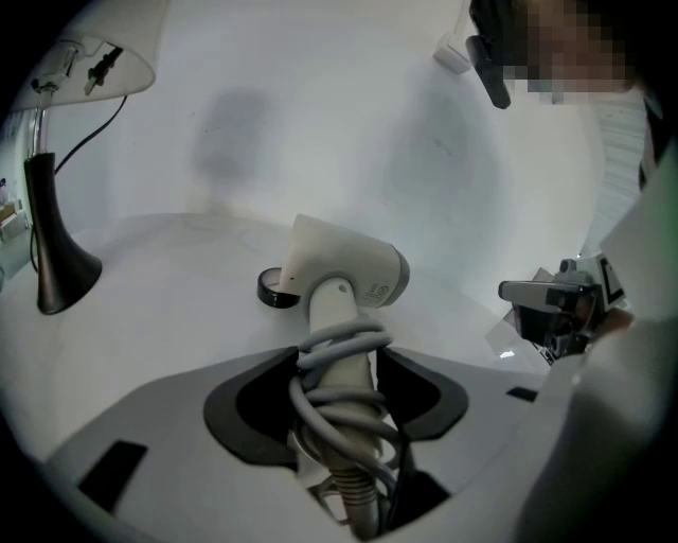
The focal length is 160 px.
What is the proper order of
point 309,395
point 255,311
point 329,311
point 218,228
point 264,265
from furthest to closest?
point 218,228
point 264,265
point 255,311
point 329,311
point 309,395

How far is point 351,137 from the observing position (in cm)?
27.9

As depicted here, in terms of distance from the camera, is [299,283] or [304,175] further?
[304,175]

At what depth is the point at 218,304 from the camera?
140mm

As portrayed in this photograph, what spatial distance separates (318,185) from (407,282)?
11.56 inches

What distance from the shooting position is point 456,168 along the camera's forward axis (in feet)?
1.02

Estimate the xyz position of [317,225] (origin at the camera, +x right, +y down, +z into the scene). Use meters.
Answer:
(-0.017, -0.034, 0.117)

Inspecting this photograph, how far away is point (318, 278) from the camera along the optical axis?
0.11 metres

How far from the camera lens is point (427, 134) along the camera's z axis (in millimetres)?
275

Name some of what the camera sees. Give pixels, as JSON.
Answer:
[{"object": "grey cord", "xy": [352, 347]}]

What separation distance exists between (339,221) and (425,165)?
24.6 cm

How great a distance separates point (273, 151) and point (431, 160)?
35.8 cm

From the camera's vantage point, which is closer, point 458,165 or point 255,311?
point 255,311

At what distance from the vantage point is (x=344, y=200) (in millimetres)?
342

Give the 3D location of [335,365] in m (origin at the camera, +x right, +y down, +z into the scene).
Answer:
(-0.002, 0.054, 0.083)

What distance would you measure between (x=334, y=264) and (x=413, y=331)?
17.0 cm

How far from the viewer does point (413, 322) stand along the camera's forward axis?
0.22 m

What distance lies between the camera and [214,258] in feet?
0.63
